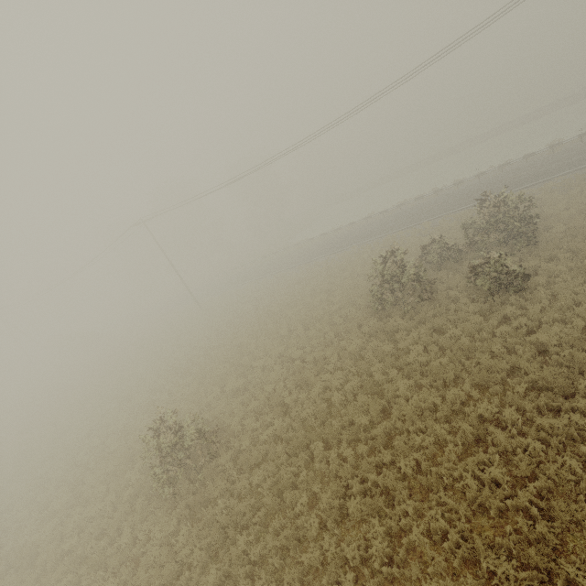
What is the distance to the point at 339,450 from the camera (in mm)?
10062

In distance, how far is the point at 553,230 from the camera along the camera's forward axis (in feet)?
51.8

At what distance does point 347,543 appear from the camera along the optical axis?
7.66 metres

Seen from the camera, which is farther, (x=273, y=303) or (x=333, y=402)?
(x=273, y=303)

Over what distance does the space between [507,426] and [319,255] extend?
25.9m

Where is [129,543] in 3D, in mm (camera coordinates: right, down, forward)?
(-5935, 9094, 10641)

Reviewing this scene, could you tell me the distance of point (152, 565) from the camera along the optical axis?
9.52 meters

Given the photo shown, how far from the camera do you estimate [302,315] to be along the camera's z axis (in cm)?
2053

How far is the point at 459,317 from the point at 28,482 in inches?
1033

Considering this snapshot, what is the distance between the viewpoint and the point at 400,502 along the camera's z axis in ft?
26.2

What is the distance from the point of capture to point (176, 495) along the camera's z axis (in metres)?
11.4

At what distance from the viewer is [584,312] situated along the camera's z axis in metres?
10.2

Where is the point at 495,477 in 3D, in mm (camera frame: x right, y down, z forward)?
(5078, 4619, 7336)

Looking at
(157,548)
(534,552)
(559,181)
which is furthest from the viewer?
(559,181)

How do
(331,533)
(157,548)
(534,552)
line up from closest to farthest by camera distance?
(534,552) → (331,533) → (157,548)

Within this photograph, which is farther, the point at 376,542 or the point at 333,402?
the point at 333,402

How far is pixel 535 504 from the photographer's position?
6.75m

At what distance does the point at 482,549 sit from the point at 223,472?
894 cm

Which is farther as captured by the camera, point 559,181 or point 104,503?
point 559,181

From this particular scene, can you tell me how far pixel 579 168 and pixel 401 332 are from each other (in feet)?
69.3
